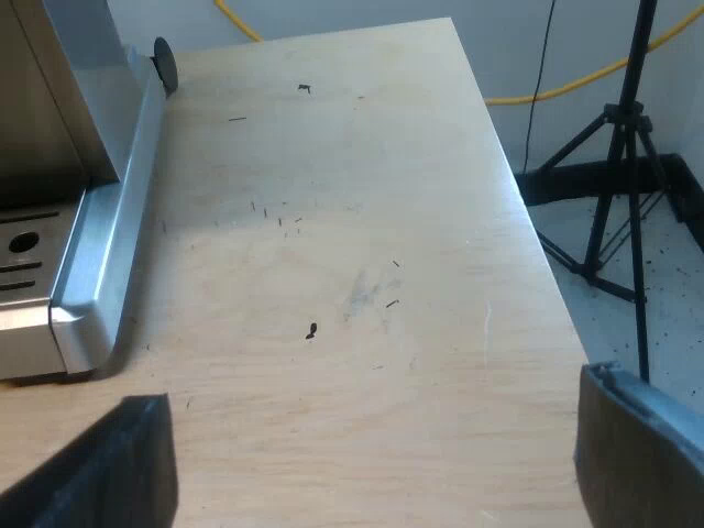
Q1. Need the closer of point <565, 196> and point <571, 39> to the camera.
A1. point <571, 39>

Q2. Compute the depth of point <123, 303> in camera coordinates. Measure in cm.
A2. 42.9cm

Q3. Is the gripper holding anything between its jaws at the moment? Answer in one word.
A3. No

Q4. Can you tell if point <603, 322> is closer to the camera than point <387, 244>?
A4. no

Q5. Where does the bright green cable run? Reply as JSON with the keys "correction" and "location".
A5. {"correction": "the bright cable is yellow, not green", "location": "along the wall in the background"}

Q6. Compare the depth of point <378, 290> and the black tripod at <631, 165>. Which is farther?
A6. the black tripod at <631, 165>

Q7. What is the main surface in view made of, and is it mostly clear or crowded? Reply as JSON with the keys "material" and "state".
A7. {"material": "wood", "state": "mostly clear"}

